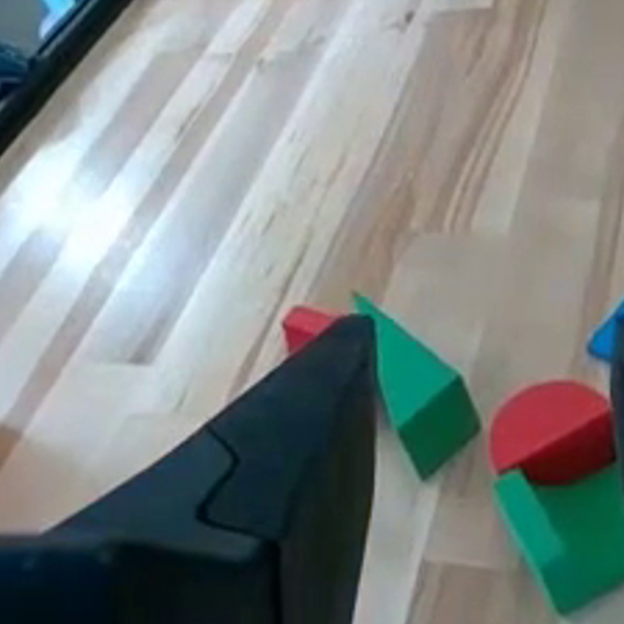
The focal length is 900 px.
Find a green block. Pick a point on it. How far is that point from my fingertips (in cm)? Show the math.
Where the fingertips would meet: at (505, 362), depth ≈ 11.0 cm
Green block: at (431, 409), depth ≈ 27.3 cm
Ahead = object depth - fingertip depth = 27.3 - 11.0 = 16.3 cm
Right of the fingertips ≈ -0.7 cm
Down from the fingertips ≈ 4.3 cm
Straight-line distance = √(ahead² + right² + down²) = √(16.3² + (-0.7)² + 4.3²) = 16.9 cm
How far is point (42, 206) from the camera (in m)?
0.469
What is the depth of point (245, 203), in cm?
42.0
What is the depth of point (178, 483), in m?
0.065
